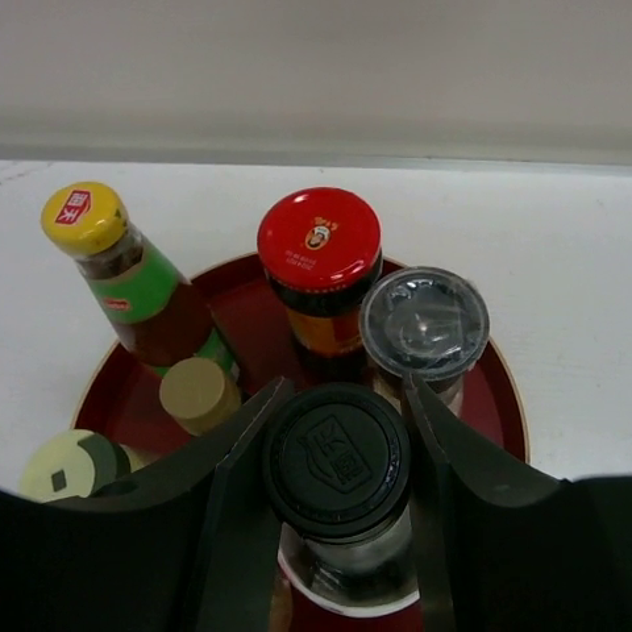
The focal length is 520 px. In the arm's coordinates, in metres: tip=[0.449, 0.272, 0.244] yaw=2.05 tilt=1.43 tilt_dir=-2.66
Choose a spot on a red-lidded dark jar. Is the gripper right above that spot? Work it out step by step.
Red-lidded dark jar: at (319, 250)
Going straight down, the gripper lands at: (378, 526)
Error right in the picture ≈ -0.021 m
Error up in the picture ≈ 0.110 m
Picture right, in the arm's axes = (cos(yaw), sin(yaw)) = (cos(2.05), sin(2.05)) = (-0.461, 0.887)
Picture up, in the arm's axes = (-sin(yaw), cos(yaw)) = (-0.887, -0.461)
Move = error right × picture right + error up × picture up = -0.021 × (-0.461, 0.887) + 0.110 × (-0.887, -0.461) = (-0.088, -0.069) m
New position = tip + move = (0.449, 0.272) + (-0.088, -0.069) = (0.361, 0.203) m
Length of the move = √((-0.088)² + (-0.069)²) = 0.112 m
Lined up (within 0.02 m)? 0.112 ≥ 0.02, so no
